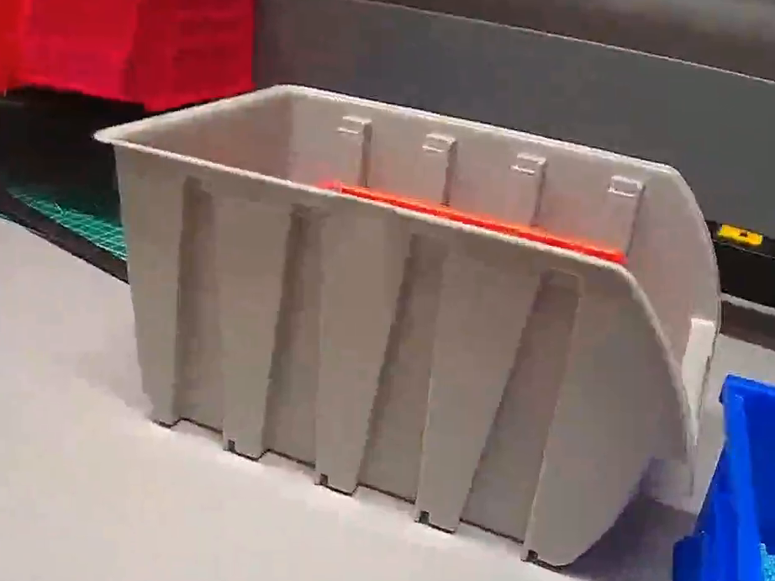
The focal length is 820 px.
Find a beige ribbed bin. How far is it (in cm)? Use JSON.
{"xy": [492, 379], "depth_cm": 29.0}
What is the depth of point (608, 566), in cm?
33.7
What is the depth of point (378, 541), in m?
0.326
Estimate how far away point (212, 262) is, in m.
0.314
